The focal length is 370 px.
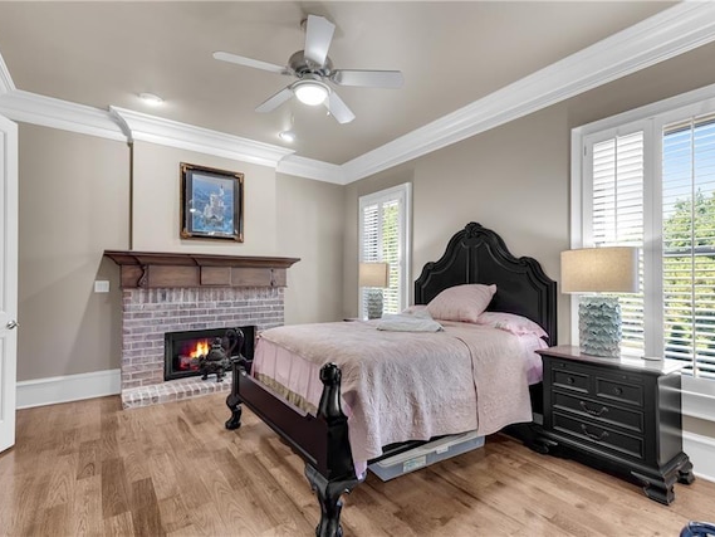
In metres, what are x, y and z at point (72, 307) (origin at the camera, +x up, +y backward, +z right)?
(-0.39, -3.73, -2.89)

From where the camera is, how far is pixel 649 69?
2.59 m

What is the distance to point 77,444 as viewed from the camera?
8.98 feet

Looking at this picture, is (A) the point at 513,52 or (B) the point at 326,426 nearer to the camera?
(B) the point at 326,426

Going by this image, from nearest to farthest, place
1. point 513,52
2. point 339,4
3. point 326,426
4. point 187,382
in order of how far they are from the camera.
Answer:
1. point 326,426
2. point 339,4
3. point 513,52
4. point 187,382

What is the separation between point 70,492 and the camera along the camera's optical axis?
83.2 inches

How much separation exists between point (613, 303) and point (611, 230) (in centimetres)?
63

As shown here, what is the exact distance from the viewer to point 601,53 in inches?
107

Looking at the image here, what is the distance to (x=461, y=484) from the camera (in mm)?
2236

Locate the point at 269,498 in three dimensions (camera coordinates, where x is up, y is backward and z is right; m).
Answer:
(-1.30, -2.08, -0.50)

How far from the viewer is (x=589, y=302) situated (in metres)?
2.52

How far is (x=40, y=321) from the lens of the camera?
3.59 metres

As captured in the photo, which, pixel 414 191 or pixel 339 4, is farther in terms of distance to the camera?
pixel 414 191

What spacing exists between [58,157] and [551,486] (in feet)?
16.5

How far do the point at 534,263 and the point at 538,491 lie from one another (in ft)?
5.71

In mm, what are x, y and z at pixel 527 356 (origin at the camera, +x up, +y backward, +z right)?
(-650, -2739, 1252)

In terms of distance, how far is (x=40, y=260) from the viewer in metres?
3.60

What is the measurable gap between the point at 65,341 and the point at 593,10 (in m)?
5.19

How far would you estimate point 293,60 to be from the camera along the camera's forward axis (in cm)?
251

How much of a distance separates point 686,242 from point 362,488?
2559 millimetres

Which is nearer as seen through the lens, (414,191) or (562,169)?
(562,169)

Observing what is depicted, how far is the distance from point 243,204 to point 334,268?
173 centimetres

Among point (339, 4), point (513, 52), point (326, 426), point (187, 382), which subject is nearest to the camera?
point (326, 426)
